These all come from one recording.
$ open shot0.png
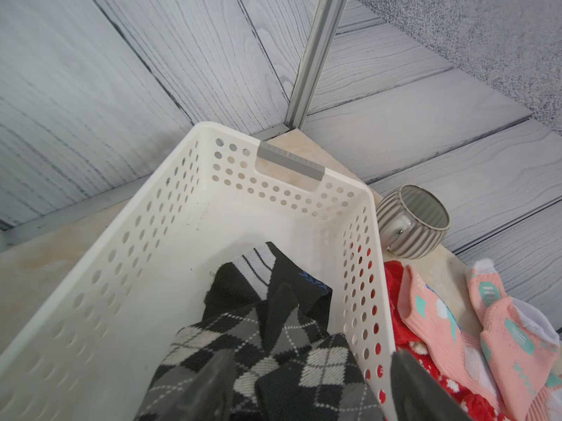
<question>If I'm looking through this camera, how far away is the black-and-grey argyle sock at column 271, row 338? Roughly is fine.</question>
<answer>17 centimeters</answer>
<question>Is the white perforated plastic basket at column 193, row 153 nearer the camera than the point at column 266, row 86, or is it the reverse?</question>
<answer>The white perforated plastic basket at column 193, row 153</answer>
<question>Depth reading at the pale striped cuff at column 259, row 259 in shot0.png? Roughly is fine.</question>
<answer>23 centimeters</answer>
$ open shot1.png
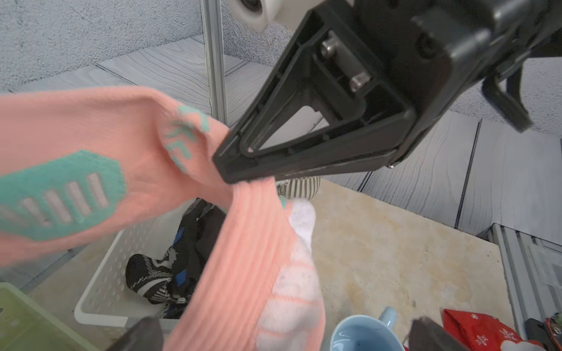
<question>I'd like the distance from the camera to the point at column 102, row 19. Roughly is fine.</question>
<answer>41 centimeters</answer>
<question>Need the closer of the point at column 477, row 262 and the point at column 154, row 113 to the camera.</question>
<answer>The point at column 154, row 113</answer>
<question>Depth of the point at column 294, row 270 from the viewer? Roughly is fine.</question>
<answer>13 centimeters</answer>
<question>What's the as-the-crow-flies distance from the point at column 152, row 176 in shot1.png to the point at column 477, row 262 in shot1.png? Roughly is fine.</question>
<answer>61 centimeters</answer>
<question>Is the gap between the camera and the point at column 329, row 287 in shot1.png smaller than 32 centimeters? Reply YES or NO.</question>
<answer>NO</answer>
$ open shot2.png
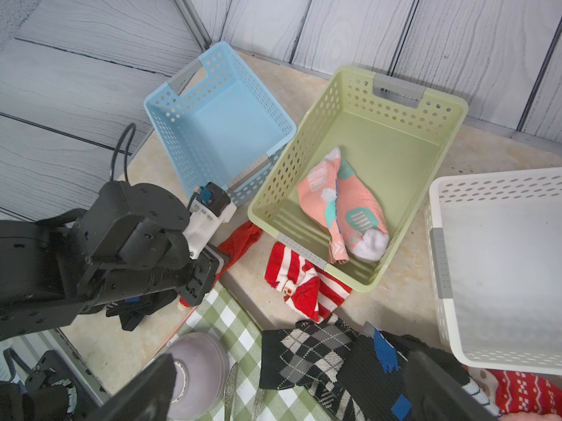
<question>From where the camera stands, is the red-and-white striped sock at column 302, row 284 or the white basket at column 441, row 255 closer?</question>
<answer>The white basket</answer>
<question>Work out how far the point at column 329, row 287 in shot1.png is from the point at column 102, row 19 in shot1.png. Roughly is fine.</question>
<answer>55 centimeters</answer>
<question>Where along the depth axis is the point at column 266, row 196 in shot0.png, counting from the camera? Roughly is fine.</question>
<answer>28 centimeters</answer>
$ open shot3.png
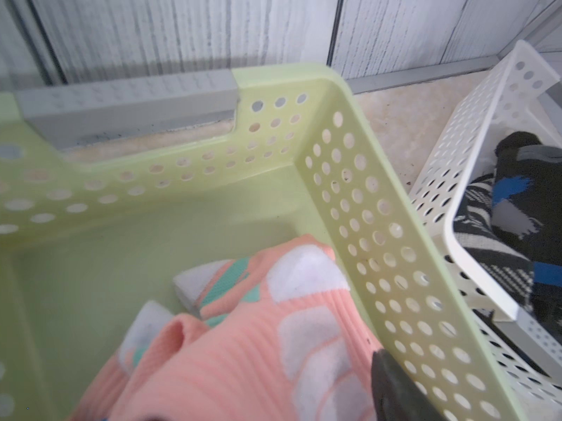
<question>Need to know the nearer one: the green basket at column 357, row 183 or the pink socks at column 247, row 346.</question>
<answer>The pink socks</answer>
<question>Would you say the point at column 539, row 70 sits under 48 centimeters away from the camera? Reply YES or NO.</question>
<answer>YES</answer>
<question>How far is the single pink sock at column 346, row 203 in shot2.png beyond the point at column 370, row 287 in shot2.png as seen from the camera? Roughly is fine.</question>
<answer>9 centimeters</answer>
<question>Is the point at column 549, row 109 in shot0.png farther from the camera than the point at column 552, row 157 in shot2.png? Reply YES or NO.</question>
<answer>NO</answer>
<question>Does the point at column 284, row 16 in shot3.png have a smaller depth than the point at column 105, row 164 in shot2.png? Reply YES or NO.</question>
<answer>YES</answer>
